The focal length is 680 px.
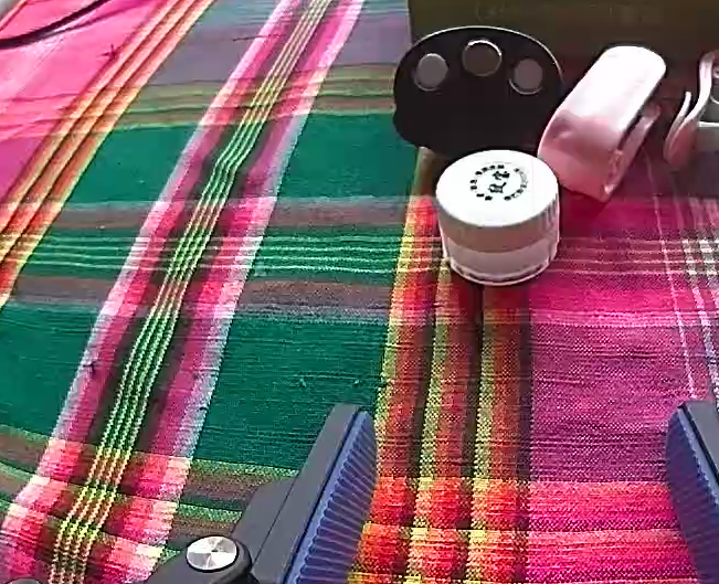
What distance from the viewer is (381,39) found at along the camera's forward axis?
230 mm

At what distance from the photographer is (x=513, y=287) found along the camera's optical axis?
0.148 meters

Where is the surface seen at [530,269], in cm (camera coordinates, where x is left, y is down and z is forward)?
(-3.7, -0.5, 14.6)

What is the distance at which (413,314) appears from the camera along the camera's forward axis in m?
0.149

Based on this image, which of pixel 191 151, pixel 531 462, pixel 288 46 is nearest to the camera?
pixel 531 462

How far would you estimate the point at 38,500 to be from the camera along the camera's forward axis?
133 millimetres

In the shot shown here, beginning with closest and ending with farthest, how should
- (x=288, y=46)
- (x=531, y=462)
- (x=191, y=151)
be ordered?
(x=531, y=462) → (x=191, y=151) → (x=288, y=46)

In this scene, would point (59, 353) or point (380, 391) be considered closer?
point (380, 391)

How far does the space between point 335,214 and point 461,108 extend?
4.3 centimetres

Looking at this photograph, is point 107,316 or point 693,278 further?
point 107,316

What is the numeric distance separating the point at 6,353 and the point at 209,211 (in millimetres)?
69

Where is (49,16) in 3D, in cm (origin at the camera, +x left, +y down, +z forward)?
(17.4, -14.0, 31.8)

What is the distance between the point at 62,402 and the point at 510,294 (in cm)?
10.8

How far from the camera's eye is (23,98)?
0.257 m

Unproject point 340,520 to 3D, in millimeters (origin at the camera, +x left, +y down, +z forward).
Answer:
(4, 35, 100)

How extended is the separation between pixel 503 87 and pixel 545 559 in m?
0.119

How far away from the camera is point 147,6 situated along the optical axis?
0.969 feet

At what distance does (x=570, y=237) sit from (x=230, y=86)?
0.134 meters

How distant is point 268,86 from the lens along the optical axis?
0.223 meters

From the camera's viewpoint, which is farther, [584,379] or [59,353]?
[59,353]

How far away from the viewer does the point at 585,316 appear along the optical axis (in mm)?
139

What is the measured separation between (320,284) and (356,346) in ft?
0.068

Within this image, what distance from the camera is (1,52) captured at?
30.1 cm
